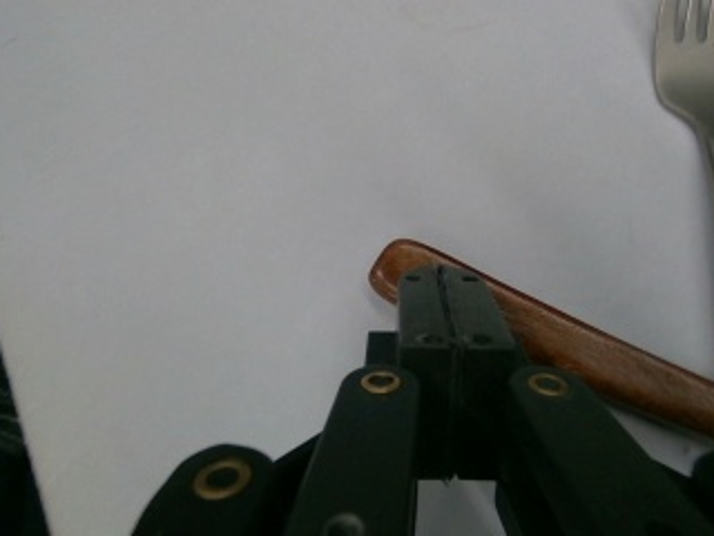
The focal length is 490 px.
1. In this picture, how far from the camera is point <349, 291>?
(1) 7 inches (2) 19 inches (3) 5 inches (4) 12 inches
3
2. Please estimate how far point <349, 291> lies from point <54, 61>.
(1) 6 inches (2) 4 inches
1
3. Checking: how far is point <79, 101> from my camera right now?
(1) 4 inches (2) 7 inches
2
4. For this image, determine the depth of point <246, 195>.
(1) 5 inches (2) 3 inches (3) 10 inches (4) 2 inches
1
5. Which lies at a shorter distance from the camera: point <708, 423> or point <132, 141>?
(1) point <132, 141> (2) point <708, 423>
2
